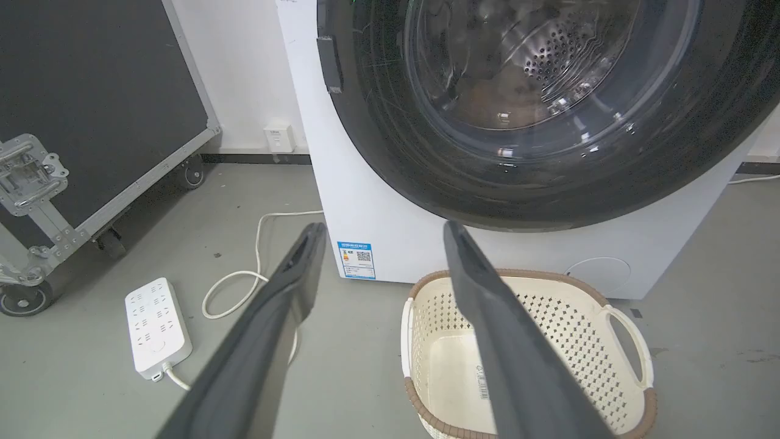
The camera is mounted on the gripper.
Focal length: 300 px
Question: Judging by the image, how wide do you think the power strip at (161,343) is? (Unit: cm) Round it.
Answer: 11 cm

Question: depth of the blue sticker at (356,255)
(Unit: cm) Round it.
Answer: 60 cm

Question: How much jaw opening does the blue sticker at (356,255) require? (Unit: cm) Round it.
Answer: 7 cm

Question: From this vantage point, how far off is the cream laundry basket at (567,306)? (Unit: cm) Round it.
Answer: 48 cm

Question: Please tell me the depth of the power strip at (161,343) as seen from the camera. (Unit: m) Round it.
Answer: 0.57 m

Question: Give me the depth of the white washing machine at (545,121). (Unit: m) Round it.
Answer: 0.41 m

